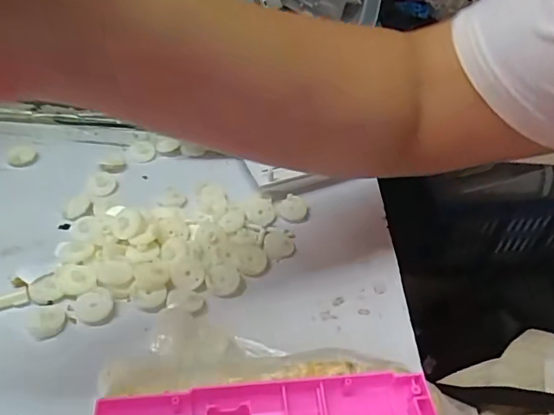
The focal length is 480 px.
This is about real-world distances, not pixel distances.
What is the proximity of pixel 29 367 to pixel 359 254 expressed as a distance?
23.6 centimetres

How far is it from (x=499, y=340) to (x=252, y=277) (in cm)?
62.8

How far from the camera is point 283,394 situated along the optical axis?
24.3 centimetres

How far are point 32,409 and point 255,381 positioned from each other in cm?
12.7

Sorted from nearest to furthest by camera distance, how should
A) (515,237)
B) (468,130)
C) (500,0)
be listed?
1. (500,0)
2. (468,130)
3. (515,237)

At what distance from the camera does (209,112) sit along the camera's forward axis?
0.708 feet

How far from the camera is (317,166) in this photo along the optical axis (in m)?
0.282

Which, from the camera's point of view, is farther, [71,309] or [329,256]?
[329,256]

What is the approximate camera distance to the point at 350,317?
33.1 centimetres

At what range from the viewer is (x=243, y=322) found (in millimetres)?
319

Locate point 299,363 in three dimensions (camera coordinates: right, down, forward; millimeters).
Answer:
(12, 82, 254)

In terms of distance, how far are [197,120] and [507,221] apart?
87.3cm

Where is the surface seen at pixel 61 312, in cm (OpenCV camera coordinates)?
(-13.8, 6.7, 31.4)

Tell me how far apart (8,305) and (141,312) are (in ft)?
0.274

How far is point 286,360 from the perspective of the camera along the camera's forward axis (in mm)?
256

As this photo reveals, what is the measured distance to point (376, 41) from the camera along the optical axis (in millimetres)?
275

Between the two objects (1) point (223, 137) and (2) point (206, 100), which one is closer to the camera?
(2) point (206, 100)

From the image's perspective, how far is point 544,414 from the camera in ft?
1.007

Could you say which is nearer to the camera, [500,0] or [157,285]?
[500,0]

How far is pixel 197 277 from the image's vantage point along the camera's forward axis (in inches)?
13.24

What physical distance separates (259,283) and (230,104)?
0.166 meters

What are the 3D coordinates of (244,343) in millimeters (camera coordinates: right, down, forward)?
(-20, 85, 300)

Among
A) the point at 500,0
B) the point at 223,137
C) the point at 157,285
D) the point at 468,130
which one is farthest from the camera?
the point at 157,285
